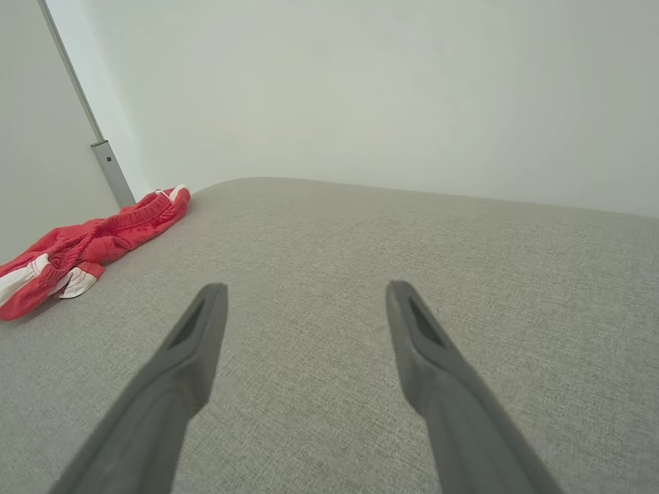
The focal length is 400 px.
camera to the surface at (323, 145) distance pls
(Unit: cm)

roughly 70.8 cm

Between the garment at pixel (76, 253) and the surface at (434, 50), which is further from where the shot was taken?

the surface at (434, 50)

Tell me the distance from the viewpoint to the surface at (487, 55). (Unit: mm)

roughly 506 mm

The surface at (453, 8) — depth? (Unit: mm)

roughly 509 mm

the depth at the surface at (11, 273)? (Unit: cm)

roughly 35.5 cm

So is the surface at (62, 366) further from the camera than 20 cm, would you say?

yes

